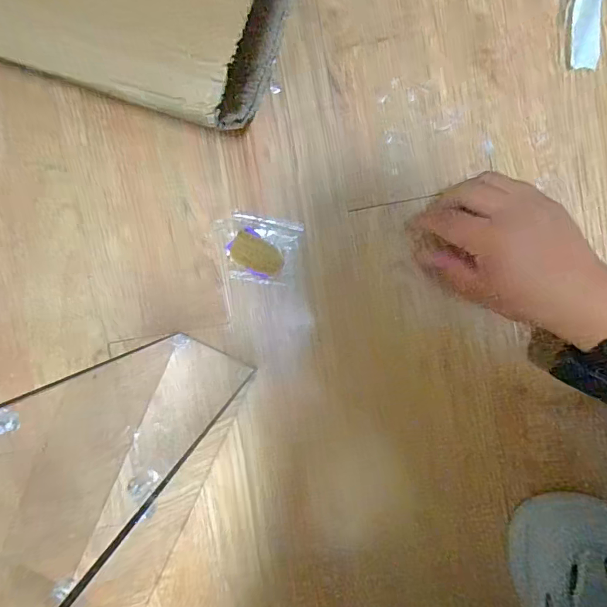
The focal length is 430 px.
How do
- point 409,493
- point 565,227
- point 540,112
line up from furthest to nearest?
1. point 409,493
2. point 540,112
3. point 565,227

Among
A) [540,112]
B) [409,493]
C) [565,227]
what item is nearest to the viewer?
[565,227]

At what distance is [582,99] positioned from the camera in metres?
0.378

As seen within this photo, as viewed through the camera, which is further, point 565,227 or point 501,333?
point 501,333

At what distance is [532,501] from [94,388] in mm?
428

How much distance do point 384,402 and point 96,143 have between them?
368 mm

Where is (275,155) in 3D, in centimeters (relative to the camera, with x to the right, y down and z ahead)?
(-2.7, -13.8, 40.5)

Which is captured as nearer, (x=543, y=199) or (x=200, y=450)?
(x=543, y=199)

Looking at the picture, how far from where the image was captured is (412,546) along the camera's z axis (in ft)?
1.409

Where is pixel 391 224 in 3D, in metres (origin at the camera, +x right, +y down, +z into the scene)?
(0.081, -0.073, 0.398)

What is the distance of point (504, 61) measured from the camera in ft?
1.241

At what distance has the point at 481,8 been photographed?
37.3 centimetres

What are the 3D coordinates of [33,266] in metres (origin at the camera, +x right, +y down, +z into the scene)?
(-0.266, -0.037, 0.428)

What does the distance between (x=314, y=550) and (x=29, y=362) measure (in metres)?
0.346

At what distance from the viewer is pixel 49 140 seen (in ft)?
1.363

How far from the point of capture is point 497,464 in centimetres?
40.8

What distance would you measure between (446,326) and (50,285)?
38.4 cm

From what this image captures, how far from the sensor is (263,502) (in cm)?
43.6

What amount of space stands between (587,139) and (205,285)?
0.368 metres

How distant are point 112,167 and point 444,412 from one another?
0.391 m

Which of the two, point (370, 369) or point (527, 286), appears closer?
point (527, 286)

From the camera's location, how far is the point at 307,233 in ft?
1.329

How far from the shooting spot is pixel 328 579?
0.440 meters
